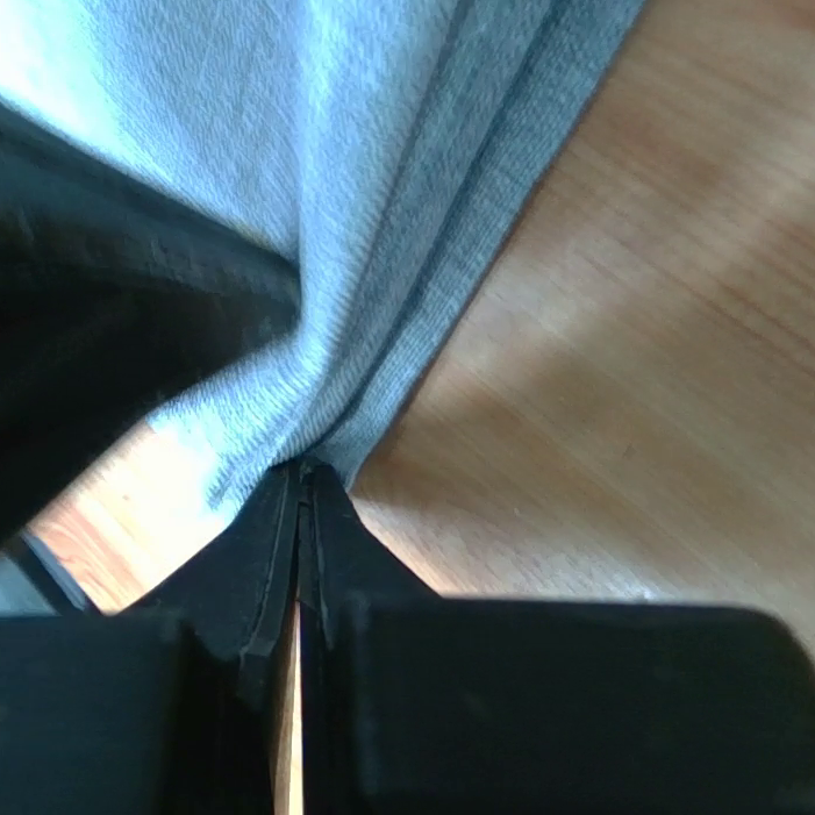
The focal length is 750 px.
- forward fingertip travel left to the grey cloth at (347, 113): 1.7 cm
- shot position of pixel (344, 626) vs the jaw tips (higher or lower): lower
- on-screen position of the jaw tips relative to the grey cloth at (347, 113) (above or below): below
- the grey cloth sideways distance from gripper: right: 0.7 cm
